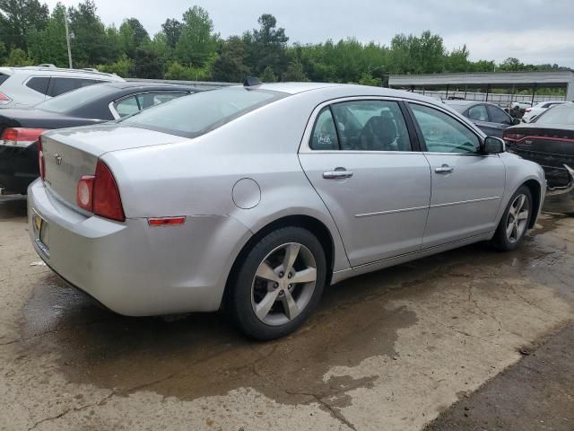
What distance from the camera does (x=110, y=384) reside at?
2.50 meters

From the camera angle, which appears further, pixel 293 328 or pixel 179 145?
pixel 293 328

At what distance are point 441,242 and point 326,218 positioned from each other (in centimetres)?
144

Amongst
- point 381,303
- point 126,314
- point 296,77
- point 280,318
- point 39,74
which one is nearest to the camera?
point 126,314

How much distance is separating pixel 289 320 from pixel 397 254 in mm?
1072

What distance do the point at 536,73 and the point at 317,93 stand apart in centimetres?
3399

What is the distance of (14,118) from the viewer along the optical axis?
4.84m

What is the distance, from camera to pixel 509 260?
4777 millimetres

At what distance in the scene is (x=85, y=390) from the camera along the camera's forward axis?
8.02 feet

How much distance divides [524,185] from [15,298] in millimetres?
4582

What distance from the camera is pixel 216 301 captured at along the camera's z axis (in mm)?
2680

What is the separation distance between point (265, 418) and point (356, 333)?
1048 millimetres

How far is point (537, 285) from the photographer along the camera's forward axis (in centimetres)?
415

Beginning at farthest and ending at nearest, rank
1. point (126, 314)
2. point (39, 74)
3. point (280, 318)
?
point (39, 74)
point (280, 318)
point (126, 314)

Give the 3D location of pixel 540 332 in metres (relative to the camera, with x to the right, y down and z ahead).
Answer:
(1.70, 0.78, 3.29)

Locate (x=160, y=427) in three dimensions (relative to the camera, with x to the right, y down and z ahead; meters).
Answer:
(-0.57, 0.95, 2.21)

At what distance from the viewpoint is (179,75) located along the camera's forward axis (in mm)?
74250

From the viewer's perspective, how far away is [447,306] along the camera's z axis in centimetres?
364

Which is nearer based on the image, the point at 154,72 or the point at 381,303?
the point at 381,303

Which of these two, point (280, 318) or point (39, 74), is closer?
point (280, 318)

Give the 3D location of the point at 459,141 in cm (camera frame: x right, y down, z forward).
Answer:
(146, -63, 416)

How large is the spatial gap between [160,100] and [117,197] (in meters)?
4.15

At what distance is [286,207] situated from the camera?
277 cm
